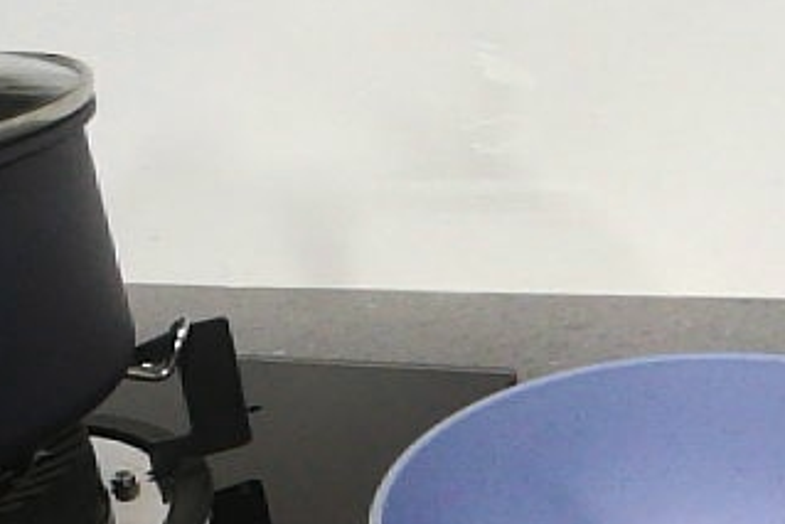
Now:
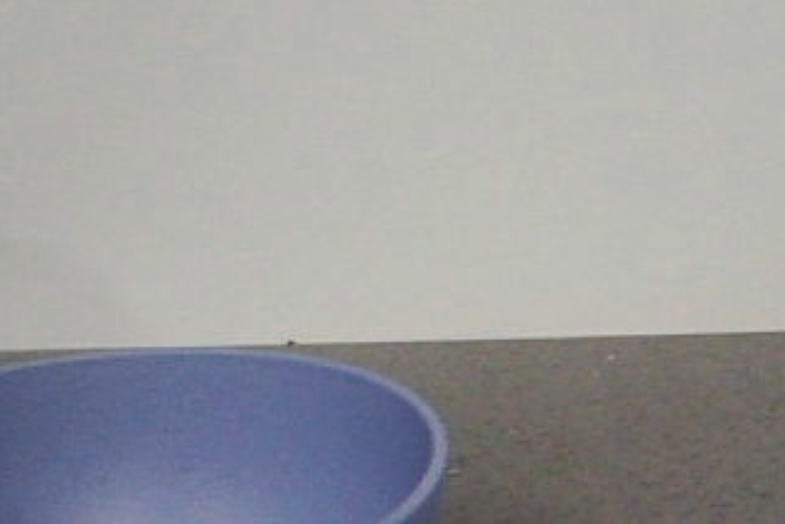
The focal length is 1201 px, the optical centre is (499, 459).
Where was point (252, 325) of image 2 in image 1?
[759, 278]
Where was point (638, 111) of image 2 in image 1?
out of view
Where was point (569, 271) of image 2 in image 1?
out of view
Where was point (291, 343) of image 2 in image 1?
out of view
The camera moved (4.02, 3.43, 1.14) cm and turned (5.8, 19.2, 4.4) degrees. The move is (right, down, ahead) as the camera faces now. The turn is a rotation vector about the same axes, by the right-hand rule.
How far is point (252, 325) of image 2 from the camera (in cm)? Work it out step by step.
In image 1: (759, 278)
Lens distortion: small
Corrected for the turn = (759, 278) rotated by (-5.8, -19.2, -4.4) degrees = (342, 400)
Shift in x = 342 − 252 = 90 px
Pixels from centre = 342 − 499 = -157 px
Depth = (focal length × move right − pixels from centre × move ahead) / shift = (1201 × 4.02 − (-157) × 1.14) / 90 = (4828.02 − (-178.98)) / 90 = 5007 / 90 = 55.6 cm
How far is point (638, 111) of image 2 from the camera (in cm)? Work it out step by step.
In image 1: out of view, so can't triangulate
Depth by eye ≈ 53.4 cm
